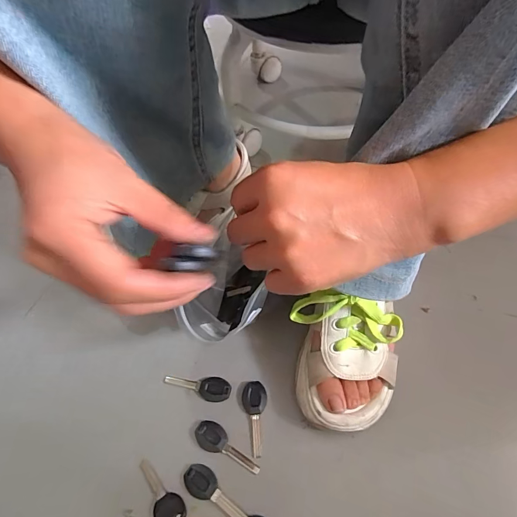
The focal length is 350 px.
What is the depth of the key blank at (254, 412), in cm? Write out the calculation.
Opposite edges: (255, 380), (255, 459)
Actual size ~ 8.2 cm
Apparent size = 459 - 380 = 79 px
Depth = focal length * actual size / apparent size = 350 * 8.2 / 79 = 36.3 cm
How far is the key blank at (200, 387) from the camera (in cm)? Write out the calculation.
Opposite edges: (164, 383), (230, 383)
Actual size ~ 7.2 cm
Apparent size = 230 - 164 = 66 px
Depth = focal length * actual size / apparent size = 350 * 7.2 / 66 = 38.2 cm
